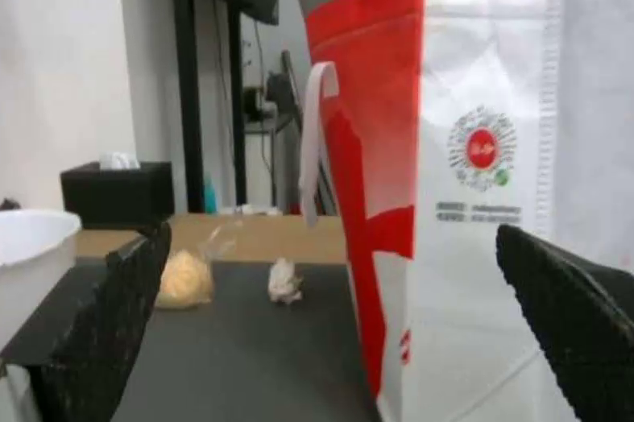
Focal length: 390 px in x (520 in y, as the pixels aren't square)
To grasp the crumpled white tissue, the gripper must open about 0.045 meters.
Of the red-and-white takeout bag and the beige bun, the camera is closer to the red-and-white takeout bag.
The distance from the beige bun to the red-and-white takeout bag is 0.408 meters.
